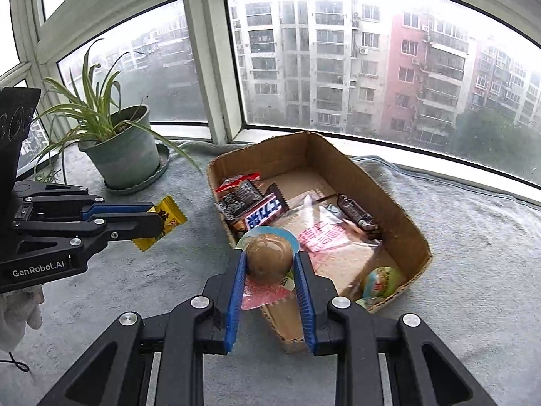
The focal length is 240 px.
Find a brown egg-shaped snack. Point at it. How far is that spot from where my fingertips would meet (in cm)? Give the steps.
Where the fingertips would meet: pixel (269, 263), depth: about 12.9 cm
Brown egg-shaped snack: pixel (268, 252), depth: about 11.6 cm
Ahead = object depth - fingertip depth = 11.6 - 12.9 = -1.3 cm
Right of the fingertips: about 0.0 cm
Down from the fingertips: about -1.0 cm
Total distance = sqrt(ahead^2 + right^2 + down^2) = sqrt((-1.3)^2 + 0.0^2 + (-1.0)^2) = 1.6 cm
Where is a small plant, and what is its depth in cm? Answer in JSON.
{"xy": [91, 111], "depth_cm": 28.7}
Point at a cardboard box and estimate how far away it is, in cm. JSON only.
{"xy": [303, 161], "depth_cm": 37.7}
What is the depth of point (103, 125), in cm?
32.8
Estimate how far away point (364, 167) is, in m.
0.355
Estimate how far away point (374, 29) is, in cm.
25.7
